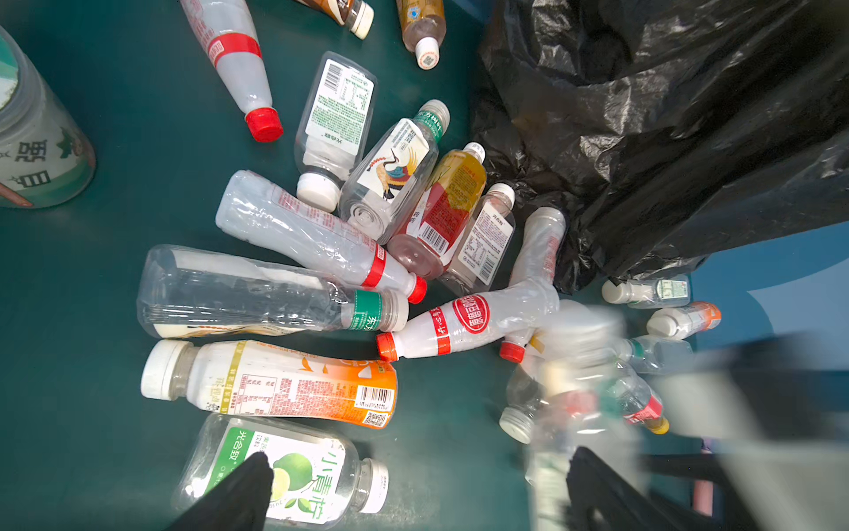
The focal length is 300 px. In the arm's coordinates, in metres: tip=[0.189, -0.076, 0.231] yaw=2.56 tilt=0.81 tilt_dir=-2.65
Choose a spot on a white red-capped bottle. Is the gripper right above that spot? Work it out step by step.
White red-capped bottle: at (467, 323)
Going straight down, the gripper lands at: (322, 398)
Gap right in the picture: about 0.141 m
Gap up in the picture: about 0.060 m
Picture right, in the arm's axes = (cos(yaw), sin(yaw)) = (cos(2.56), sin(2.56)) = (-0.836, 0.549)
Picture up, in the arm's axes = (-sin(yaw), cos(yaw)) = (-0.549, -0.836)
Move = gap right * picture right + gap up * picture up = 0.141 * (-0.836, 0.549) + 0.060 * (-0.549, -0.836) = (-0.151, 0.027) m
New position = tip + move = (0.189, -0.076) + (-0.151, 0.027) = (0.038, -0.049) m
Distance to move = sqrt((-0.151)^2 + 0.027^2) = 0.153 m
Lined up (within 0.02 m)? 0.153 >= 0.02, so no
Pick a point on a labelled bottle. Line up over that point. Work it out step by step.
Labelled bottle: at (261, 214)
Going straight down, the gripper lands at: (322, 398)
Gap right in the picture: about -0.058 m
Gap up in the picture: about 0.133 m
Picture right, in the arm's axes = (cos(yaw), sin(yaw)) = (cos(2.56), sin(2.56)) = (-0.836, 0.549)
Picture up, in the arm's axes = (-sin(yaw), cos(yaw)) = (-0.549, -0.836)
Move = gap right * picture right + gap up * picture up = -0.058 * (-0.836, 0.549) + 0.133 * (-0.549, -0.836) = (-0.025, -0.143) m
New position = tip + move = (0.189, -0.076) + (-0.025, -0.143) = (0.164, -0.219) m
Distance to move = sqrt((-0.025)^2 + (-0.143)^2) = 0.145 m
Lined up already (within 0.02 m)? 0.145 >= 0.02, so no
